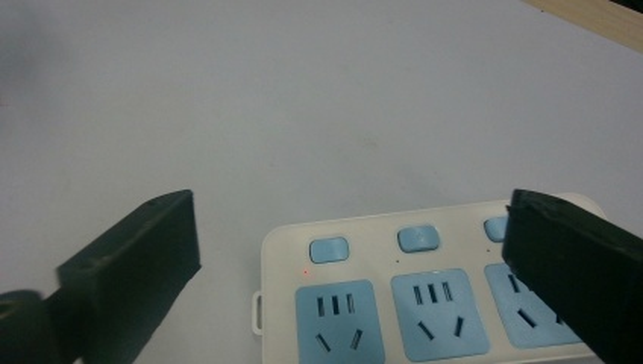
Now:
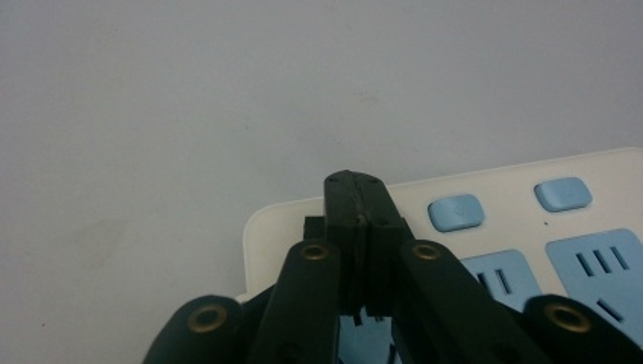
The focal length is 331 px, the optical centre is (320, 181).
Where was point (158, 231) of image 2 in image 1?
[204, 240]
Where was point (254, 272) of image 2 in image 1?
[268, 272]
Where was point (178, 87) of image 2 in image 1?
[224, 131]
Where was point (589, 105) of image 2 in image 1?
[560, 153]
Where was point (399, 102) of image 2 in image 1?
[395, 147]
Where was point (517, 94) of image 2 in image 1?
[497, 143]
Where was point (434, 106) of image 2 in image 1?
[424, 152]
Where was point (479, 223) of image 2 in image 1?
[435, 247]
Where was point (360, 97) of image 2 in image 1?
[364, 143]
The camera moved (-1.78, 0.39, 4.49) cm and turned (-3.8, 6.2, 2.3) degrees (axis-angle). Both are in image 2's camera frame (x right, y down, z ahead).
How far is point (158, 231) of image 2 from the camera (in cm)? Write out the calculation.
Same point in image 1: (204, 240)
Lens distortion: small
Corrected for the turn = (204, 240) rotated by (3.8, -6.2, -2.3) degrees = (166, 225)
Disparity in x = 166 - 158 = 8 px, too small to triangulate
Estimated depth ≈ 14.1 cm
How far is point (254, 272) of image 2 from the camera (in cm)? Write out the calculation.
Same point in image 1: (268, 272)
Lens distortion: small
Corrected for the turn = (268, 272) rotated by (3.8, -6.2, -2.3) degrees = (235, 253)
Disparity in x = 235 - 254 = -19 px
Pixels from centre = 235 - 320 = -85 px
Depth = (focal length · move right - pixels from centre · move ahead) / disparity = (331 · (-1.78) - (-85) · 4.49) / (-19) = (-589.18 - (-381.65)) / (-19) = -207.53 / (-19) = 10.9 cm
